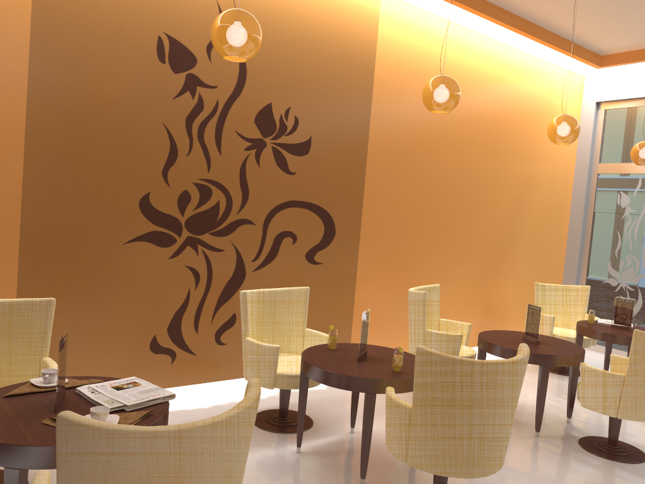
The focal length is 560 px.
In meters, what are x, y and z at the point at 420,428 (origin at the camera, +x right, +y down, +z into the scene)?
(0.51, 0.97, 2.91)

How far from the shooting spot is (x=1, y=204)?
3.75 metres

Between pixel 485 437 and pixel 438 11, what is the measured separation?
15.3 ft

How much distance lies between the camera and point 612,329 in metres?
5.79

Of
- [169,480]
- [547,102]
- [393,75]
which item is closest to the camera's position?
[169,480]

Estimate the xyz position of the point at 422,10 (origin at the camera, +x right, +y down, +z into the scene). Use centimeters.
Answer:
(106, -246, 594)

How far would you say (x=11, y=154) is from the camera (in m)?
3.76

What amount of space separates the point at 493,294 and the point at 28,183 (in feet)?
18.1

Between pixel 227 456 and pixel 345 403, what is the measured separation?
319 cm

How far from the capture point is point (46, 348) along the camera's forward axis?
3279 mm

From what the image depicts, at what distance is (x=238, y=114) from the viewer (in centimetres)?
475

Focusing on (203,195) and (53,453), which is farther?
(203,195)

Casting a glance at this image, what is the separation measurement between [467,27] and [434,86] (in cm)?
263

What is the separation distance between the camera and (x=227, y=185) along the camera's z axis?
15.6ft

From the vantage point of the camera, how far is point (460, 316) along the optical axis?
6.83m

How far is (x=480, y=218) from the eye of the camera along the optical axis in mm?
6881

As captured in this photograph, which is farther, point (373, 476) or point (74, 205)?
point (74, 205)

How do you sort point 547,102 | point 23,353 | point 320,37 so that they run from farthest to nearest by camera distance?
point 547,102, point 320,37, point 23,353

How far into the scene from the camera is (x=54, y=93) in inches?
153

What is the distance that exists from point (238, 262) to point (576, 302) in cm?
438

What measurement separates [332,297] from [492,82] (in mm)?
3385

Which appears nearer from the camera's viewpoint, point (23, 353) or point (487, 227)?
point (23, 353)

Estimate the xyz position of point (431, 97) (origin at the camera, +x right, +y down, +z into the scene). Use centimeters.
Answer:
(83, -110, 425)
